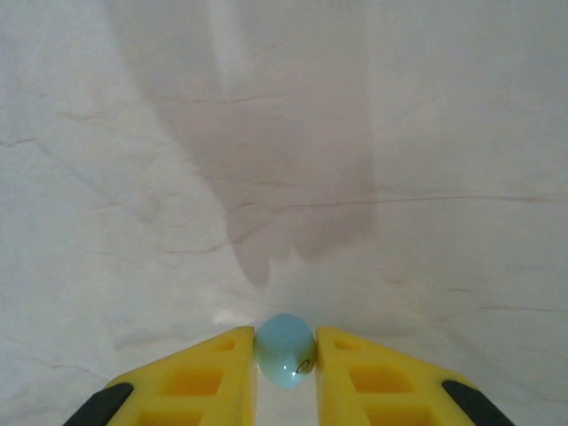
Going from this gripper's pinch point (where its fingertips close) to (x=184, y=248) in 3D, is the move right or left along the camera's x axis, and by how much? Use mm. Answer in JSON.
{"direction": "left", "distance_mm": 34}

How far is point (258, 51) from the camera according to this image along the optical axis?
10.3cm

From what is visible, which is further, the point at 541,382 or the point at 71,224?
the point at 71,224

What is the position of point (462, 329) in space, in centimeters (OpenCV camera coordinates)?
(4.9, 3.1, 9.2)

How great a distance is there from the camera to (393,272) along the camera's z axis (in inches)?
3.80

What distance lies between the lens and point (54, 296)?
138mm

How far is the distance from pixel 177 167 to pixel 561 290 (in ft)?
0.37

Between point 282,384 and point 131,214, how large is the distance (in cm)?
7.8

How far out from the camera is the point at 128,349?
12.9cm

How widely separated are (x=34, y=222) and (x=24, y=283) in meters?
0.03

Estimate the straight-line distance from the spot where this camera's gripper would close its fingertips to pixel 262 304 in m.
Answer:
0.02

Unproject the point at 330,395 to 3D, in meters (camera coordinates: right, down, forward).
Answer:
(0.009, 0.033, 0.063)

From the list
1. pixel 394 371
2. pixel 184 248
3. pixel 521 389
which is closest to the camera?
pixel 394 371

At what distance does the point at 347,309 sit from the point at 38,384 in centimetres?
13.6

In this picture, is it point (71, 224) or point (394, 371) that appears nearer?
point (394, 371)

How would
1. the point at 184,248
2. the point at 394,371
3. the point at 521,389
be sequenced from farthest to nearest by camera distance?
1. the point at 184,248
2. the point at 521,389
3. the point at 394,371

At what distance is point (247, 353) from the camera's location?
0.07m

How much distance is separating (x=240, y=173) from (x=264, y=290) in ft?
0.12

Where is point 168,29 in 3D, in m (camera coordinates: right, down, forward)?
(-0.036, -0.059, 0.111)

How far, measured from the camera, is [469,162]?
88 mm

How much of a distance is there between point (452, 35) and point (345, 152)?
0.04 metres

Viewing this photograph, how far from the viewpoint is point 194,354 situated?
0.245ft

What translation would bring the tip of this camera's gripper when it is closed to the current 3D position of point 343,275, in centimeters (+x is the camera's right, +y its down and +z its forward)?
(1.7, -1.7, 0.8)

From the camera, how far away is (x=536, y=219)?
85mm

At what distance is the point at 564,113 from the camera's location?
81 millimetres

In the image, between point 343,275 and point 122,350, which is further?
point 122,350

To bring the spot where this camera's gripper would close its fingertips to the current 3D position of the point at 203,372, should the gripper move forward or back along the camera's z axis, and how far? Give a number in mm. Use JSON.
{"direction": "back", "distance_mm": 22}
